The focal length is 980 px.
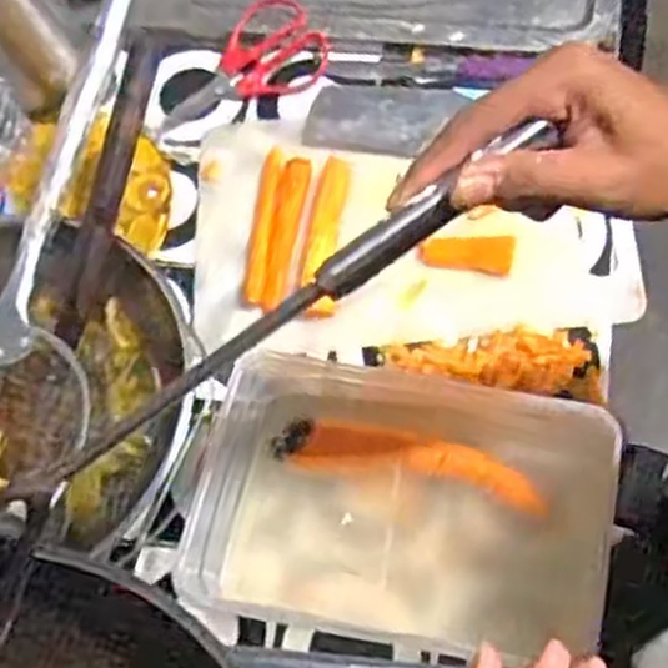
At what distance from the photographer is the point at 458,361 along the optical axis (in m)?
0.696

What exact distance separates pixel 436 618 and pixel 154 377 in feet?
0.806

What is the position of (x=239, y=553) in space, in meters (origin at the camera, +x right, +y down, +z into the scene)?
(-0.057, 0.138, 0.658)

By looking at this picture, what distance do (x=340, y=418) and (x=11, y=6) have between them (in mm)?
387

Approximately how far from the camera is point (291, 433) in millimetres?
671

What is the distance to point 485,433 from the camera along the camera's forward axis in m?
0.659

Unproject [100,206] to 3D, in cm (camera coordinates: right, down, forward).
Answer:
(-14.8, -8.4, 65.8)

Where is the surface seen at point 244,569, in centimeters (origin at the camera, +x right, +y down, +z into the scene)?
(-5.4, 14.8, 65.5)

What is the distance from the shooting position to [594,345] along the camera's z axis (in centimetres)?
68.9

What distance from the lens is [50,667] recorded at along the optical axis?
1.687 ft

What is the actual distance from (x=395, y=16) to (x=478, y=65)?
0.271ft

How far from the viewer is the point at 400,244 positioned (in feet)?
1.241

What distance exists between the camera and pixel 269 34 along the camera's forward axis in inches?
32.01

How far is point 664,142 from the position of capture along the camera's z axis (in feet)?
1.233

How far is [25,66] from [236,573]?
0.417 metres

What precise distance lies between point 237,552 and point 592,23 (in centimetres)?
49.6

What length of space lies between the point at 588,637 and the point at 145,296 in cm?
36.6

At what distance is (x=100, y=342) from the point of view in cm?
70.0
